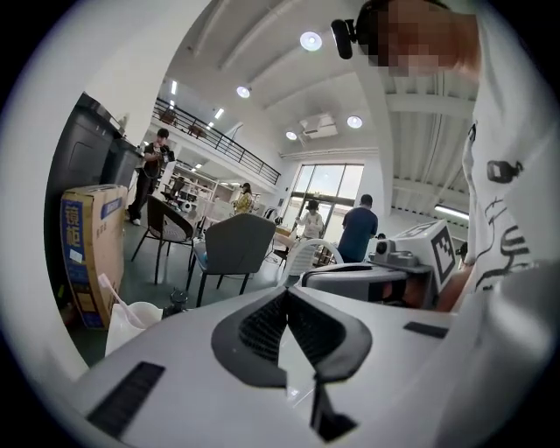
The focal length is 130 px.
Input: Compared with the surface at (x=191, y=170), is the surface at (x=395, y=262) farther from the camera? True or false?
Output: false
Input: Estimate the camera's range to the surface at (x=176, y=121).
Output: The camera's distance to the surface at (x=176, y=121) comes out to 3.39 meters.
Input: For the surface at (x=344, y=279) and the surface at (x=311, y=145), which is farther from the camera?
Output: Of the surface at (x=344, y=279) and the surface at (x=311, y=145), the camera is farther from the surface at (x=311, y=145).
Input: How far is the surface at (x=230, y=158) from me, looking through this camera?
Output: In this image, the depth of the surface at (x=230, y=158) is roughly 4.85 meters.
Input: How far off is the surface at (x=214, y=248) from whoever took this picture?
Output: From the viewpoint of this photo, the surface at (x=214, y=248) is 0.66 meters away.
